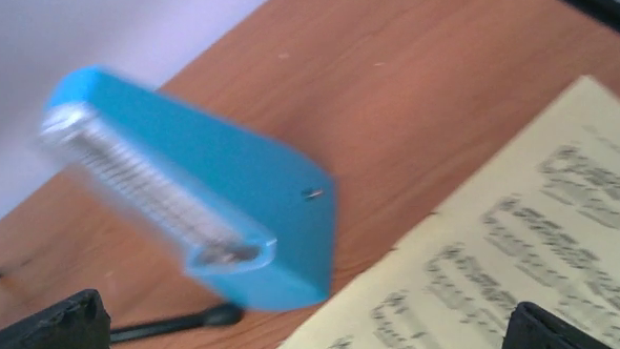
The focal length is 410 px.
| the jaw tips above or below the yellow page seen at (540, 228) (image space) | Below |
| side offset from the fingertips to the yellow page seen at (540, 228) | Right 13.8 centimetres |
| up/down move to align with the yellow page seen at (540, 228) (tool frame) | Down 6.9 centimetres |
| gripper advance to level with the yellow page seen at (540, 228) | 13.1 centimetres |
